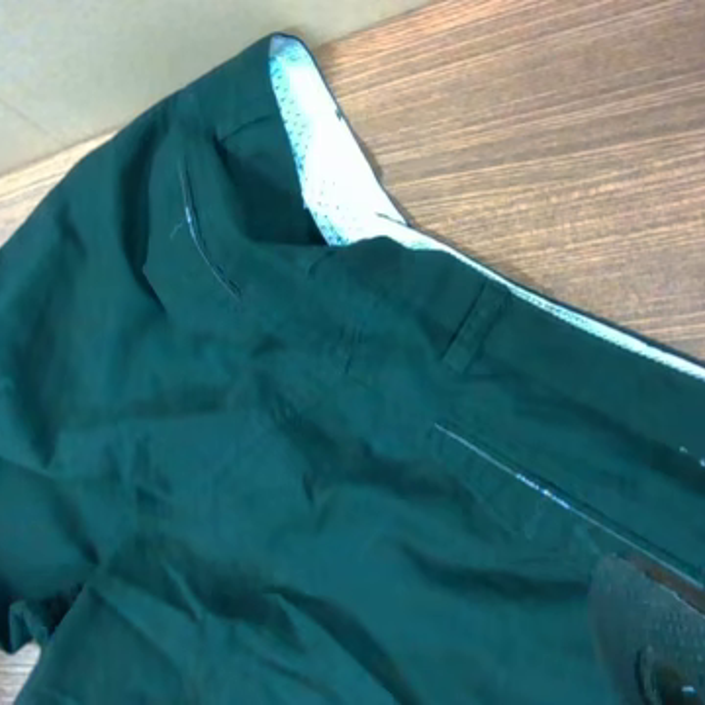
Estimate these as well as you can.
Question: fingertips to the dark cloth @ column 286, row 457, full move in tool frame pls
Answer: Left 0.9 cm; down 13.1 cm; forward 22.8 cm

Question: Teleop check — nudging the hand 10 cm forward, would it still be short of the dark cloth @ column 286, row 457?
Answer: Yes

